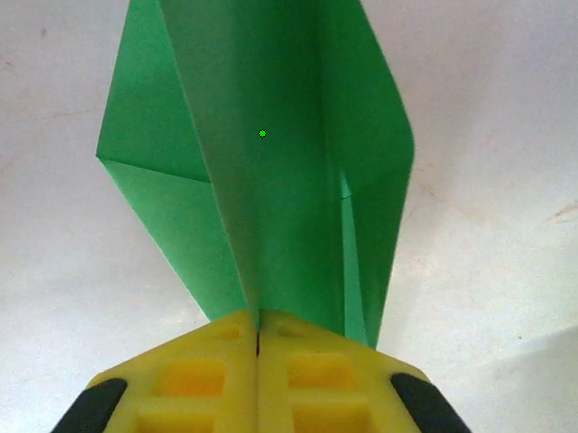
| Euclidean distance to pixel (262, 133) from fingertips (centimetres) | 4.6 |
